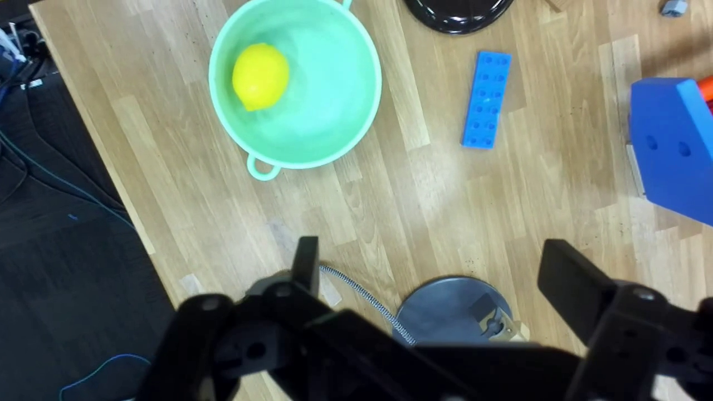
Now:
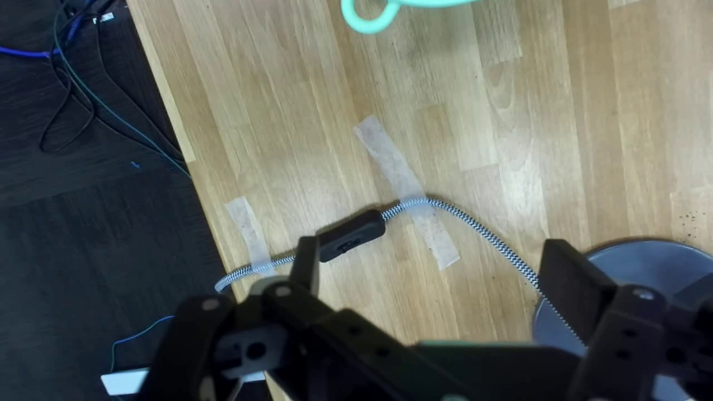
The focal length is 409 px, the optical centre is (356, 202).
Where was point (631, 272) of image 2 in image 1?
[444, 297]
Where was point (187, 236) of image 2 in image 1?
[130, 278]
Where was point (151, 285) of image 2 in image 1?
[97, 328]
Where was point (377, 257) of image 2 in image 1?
hidden
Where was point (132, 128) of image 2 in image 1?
[67, 183]
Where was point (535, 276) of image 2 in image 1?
[383, 307]
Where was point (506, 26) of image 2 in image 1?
[350, 162]
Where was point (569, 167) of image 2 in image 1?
[399, 239]
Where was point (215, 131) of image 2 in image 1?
[169, 232]
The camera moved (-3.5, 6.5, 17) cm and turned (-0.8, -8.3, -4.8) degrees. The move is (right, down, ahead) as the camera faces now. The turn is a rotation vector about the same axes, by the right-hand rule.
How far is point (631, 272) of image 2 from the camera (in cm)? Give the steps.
Same point in image 1: (444, 297)
Lens distortion: small
Corrected for the turn = (444, 297) rotated by (0.8, 8.3, 4.8) degrees = (499, 305)
Shift in x = 499 - 631 = -132 px
Pixels from centre = 499 - 356 = 143 px
Depth = (focal length * move right - pixels from centre * move ahead) / shift = (409 * (-3.5) - 143 * 17) / (-132) = (-1431.5 - 2431) / (-132) = -3862.5 / (-132) = 29.3 cm
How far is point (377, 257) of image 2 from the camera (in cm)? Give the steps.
Same point in image 1: hidden, so can't triangulate
Depth by eye ≈ 32.2 cm
